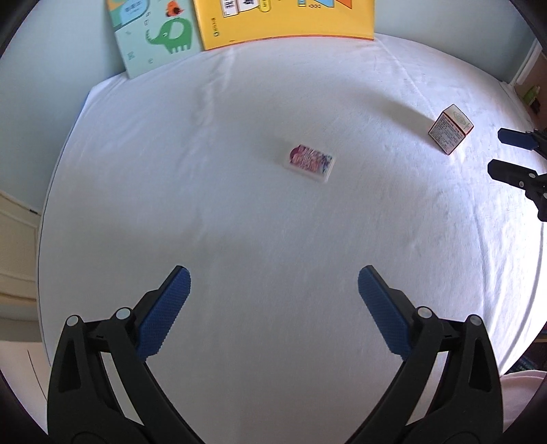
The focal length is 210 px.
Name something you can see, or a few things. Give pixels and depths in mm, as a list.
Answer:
- flat pink-printed packet [310,163]: 193 mm

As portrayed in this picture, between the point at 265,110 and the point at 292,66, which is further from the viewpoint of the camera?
the point at 292,66

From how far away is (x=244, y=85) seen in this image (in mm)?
240

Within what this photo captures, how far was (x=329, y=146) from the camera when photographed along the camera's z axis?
20.2 cm

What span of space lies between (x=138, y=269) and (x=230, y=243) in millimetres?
106

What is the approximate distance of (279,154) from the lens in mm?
203

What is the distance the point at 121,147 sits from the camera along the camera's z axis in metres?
0.231

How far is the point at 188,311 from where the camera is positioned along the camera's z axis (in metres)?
0.164

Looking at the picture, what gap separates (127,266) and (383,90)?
0.381 meters

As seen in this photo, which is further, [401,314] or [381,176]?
[381,176]

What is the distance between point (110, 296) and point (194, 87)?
0.974 feet

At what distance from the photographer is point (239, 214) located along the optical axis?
0.615ft

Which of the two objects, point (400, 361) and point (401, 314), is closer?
point (401, 314)

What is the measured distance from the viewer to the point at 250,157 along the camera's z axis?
20.4 cm

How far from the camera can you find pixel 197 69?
26.6 centimetres

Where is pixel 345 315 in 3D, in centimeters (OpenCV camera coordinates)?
(5.8, 8.5, 15.5)

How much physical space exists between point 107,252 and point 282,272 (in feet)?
0.666

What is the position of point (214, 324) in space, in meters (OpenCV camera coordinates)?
(-0.053, 0.096, 0.160)
